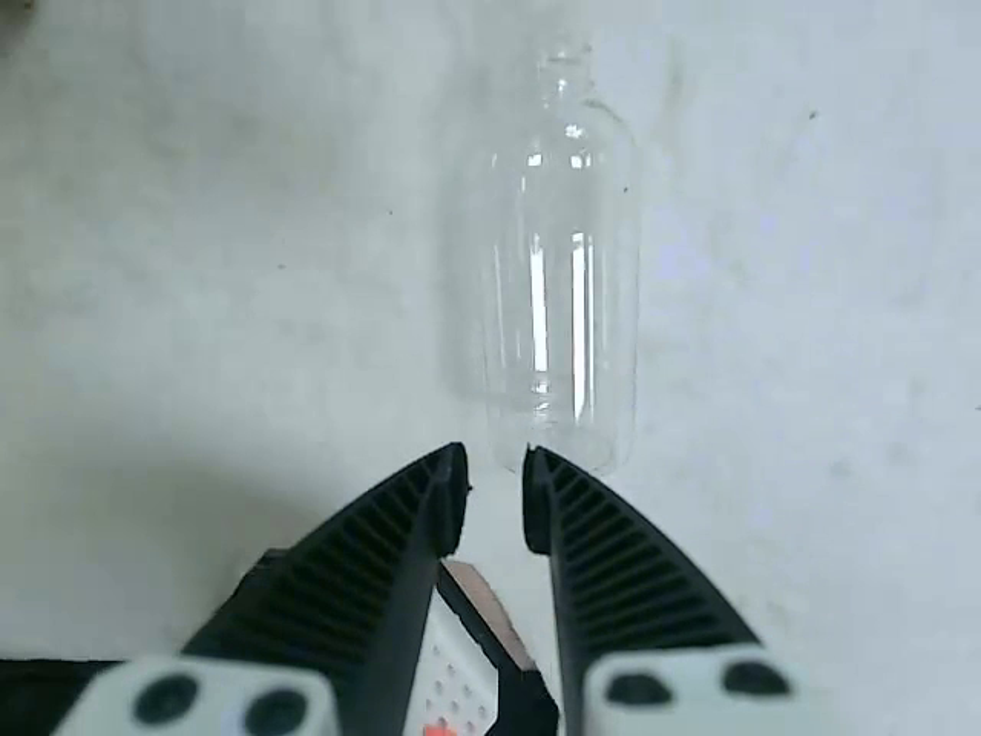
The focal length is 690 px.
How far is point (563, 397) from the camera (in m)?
0.217
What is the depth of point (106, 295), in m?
0.211
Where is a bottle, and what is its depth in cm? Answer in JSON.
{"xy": [560, 223], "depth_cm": 19.6}
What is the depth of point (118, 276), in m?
0.209
